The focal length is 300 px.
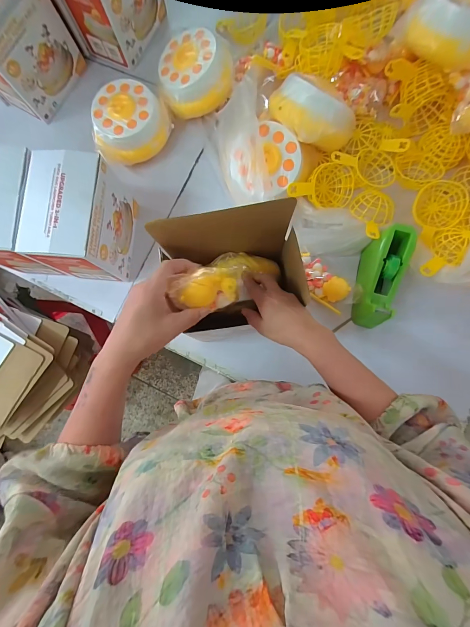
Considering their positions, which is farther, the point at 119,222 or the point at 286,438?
the point at 119,222

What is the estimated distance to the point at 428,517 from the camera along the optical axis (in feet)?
0.66

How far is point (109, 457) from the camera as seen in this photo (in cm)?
31.5

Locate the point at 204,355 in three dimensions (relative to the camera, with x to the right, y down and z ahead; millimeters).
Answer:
(-70, 97, 681)

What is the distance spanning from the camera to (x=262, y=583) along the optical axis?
0.17 meters

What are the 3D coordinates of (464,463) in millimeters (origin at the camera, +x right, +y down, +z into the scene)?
(234, 153, 301)

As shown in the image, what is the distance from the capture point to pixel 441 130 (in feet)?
2.07

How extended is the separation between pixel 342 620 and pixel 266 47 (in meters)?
0.90

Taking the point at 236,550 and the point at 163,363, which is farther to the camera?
the point at 163,363

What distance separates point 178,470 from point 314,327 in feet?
0.81

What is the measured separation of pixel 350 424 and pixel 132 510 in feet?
0.64

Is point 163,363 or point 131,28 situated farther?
point 163,363

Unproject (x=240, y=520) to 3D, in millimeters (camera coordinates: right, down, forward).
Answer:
(4, 146, 209)

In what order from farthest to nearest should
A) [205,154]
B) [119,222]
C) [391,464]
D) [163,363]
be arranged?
[163,363], [205,154], [119,222], [391,464]

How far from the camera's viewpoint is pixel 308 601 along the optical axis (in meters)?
0.16

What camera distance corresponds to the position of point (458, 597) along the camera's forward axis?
0.512 ft

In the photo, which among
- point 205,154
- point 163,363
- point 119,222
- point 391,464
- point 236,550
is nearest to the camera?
point 236,550

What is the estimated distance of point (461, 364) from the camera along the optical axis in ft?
2.12

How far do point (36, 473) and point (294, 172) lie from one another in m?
0.64

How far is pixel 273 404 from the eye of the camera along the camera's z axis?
32.9cm

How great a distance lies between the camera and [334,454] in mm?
235

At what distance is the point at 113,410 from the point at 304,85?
2.045 ft

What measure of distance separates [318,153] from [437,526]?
661 millimetres
